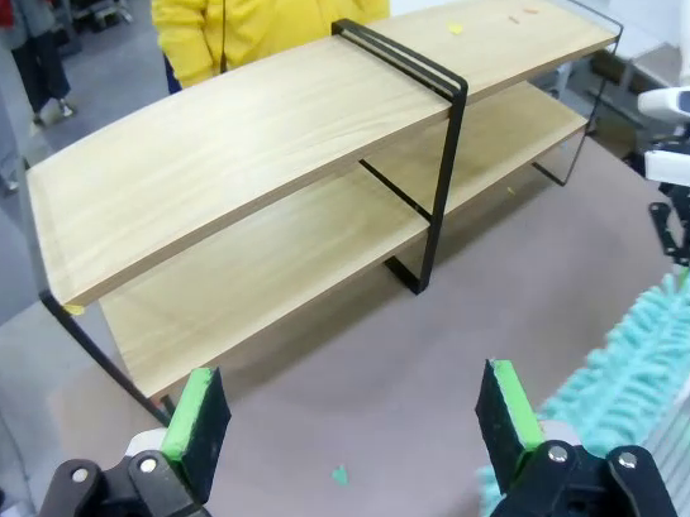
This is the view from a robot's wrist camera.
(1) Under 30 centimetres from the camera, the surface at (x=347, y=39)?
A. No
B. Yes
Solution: A
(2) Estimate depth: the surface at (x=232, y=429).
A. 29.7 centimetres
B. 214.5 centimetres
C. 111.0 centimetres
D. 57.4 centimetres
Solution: D
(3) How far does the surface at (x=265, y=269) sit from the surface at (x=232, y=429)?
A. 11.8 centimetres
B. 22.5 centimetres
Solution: B
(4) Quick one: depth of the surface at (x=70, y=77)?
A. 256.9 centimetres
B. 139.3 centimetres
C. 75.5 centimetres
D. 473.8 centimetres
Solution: A
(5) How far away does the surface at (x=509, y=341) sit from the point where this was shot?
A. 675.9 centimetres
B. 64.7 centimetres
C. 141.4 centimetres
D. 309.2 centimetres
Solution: B
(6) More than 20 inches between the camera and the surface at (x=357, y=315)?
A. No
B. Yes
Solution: B
